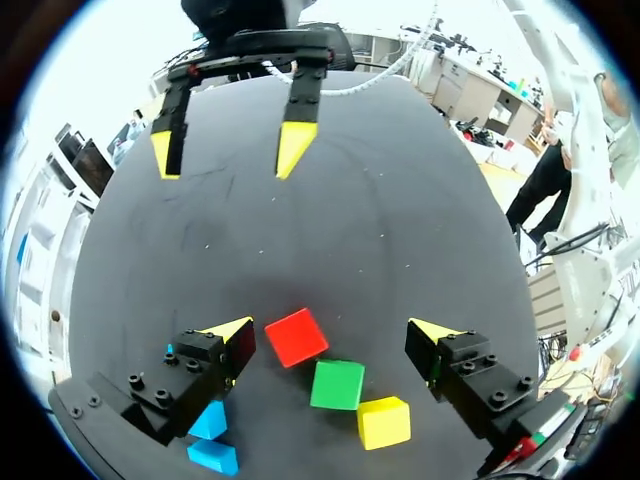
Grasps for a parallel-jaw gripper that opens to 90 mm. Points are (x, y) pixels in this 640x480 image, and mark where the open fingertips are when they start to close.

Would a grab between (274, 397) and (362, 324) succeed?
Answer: No

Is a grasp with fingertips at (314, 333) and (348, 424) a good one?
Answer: No

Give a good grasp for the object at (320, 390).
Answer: [[302, 384], [368, 374]]

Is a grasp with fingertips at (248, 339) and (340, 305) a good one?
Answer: Yes

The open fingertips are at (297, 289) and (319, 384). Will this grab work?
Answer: No

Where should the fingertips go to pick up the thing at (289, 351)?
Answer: [[268, 353], [332, 322]]

